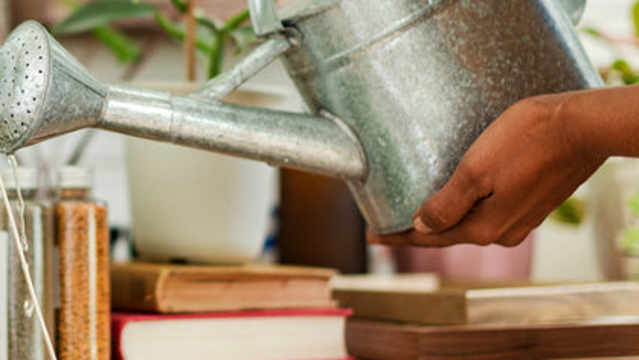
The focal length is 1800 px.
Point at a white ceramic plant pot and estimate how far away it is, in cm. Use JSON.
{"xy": [200, 196], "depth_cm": 156.9}
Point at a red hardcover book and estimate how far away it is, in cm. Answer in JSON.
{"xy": [227, 339], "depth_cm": 146.9}
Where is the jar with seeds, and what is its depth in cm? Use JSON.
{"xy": [11, 278], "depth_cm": 140.9}
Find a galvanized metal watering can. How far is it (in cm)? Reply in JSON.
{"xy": [353, 49], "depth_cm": 131.0}
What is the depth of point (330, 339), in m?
1.51
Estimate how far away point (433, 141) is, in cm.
129.9
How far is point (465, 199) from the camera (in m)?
1.27
